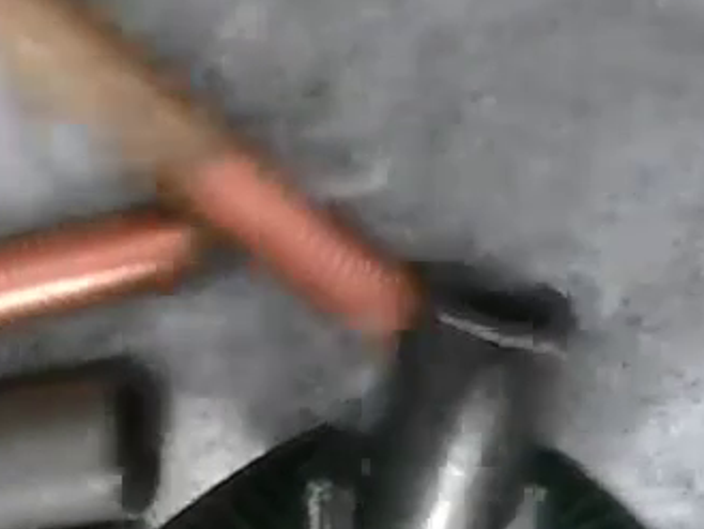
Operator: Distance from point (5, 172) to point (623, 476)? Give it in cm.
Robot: ~7.9 cm
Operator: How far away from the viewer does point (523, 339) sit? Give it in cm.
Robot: ~9.6 cm
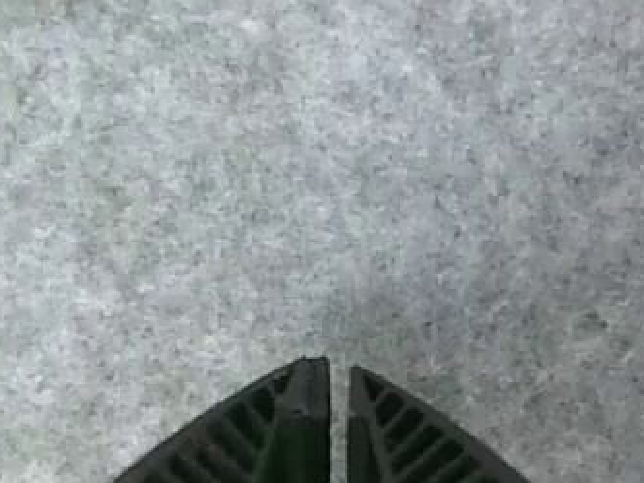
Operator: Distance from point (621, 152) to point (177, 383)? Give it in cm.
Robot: ~7.9 cm
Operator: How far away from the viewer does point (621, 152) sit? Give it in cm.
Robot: ~13.6 cm
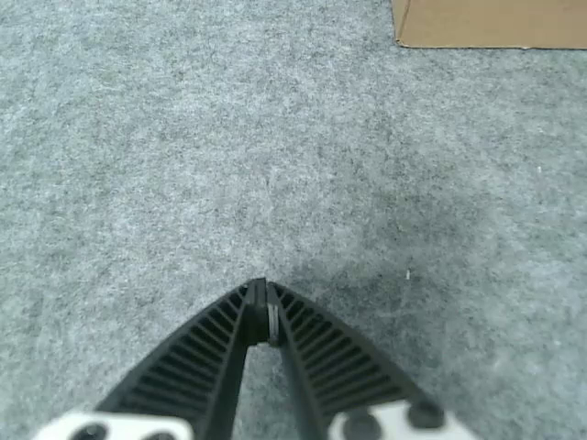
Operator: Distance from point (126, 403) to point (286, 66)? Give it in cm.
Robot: ~17.9 cm
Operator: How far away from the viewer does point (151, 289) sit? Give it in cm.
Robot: ~16.6 cm
